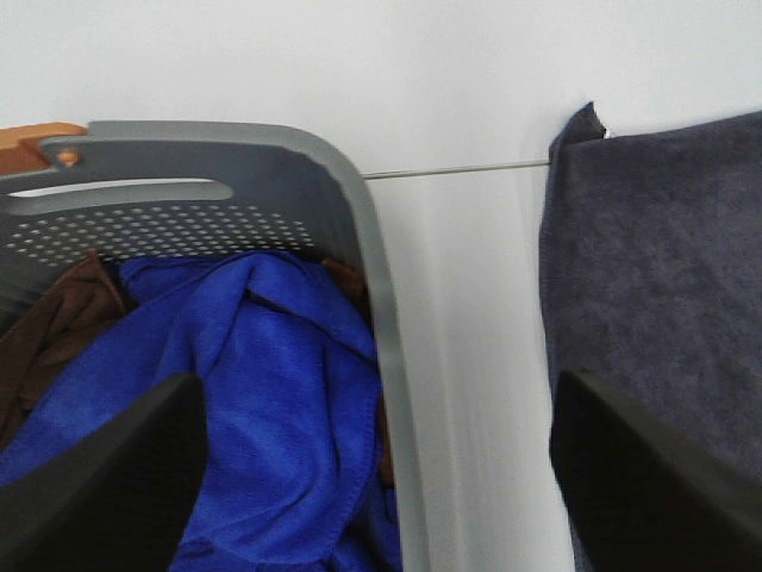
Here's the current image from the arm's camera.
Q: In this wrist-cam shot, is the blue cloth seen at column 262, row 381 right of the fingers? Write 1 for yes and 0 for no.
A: 0
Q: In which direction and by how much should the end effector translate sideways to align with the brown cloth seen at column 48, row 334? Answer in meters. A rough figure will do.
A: 0.20 m to the left.
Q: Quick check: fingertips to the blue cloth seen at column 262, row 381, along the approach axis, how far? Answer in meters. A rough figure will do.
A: Around 0.19 m forward.
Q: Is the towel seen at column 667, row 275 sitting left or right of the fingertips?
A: Right, no doubt.
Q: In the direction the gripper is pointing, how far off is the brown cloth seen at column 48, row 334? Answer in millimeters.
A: 226 mm from the fingertips.
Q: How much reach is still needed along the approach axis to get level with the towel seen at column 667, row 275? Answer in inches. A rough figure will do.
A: About 11 in.
